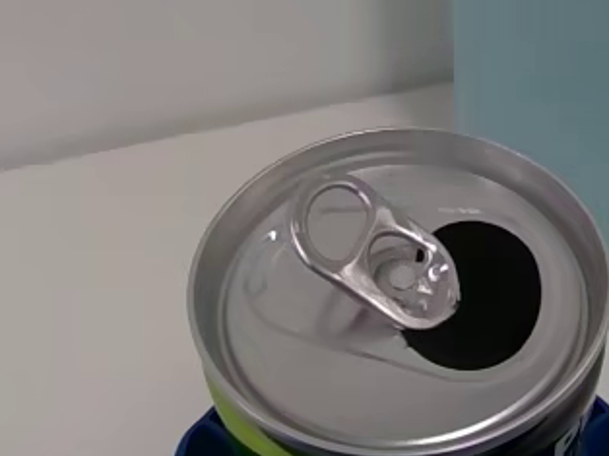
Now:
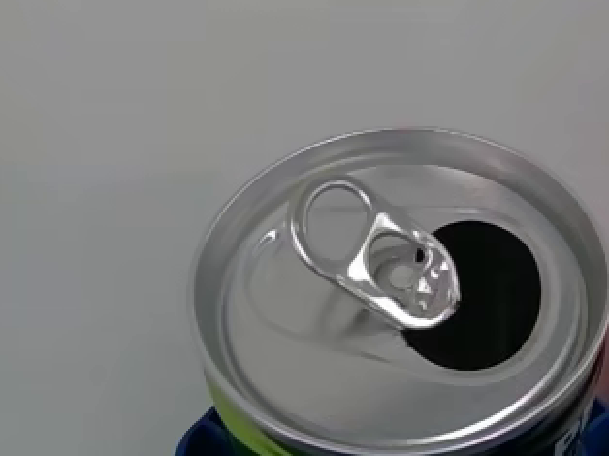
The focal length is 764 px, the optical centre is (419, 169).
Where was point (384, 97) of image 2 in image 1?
out of view
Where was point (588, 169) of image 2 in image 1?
out of view
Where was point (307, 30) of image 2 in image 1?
out of view
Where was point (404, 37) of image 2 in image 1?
out of view
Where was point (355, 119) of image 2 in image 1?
out of view
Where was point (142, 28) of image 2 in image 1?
out of view
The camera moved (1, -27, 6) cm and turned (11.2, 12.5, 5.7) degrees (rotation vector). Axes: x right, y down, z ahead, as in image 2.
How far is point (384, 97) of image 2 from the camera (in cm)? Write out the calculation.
Match in image 1: out of view, so can't triangulate
Estimated depth ≈ 26.6 cm
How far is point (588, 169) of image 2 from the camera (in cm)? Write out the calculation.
Match in image 1: out of view, so can't triangulate
Estimated depth ≈ 33.4 cm
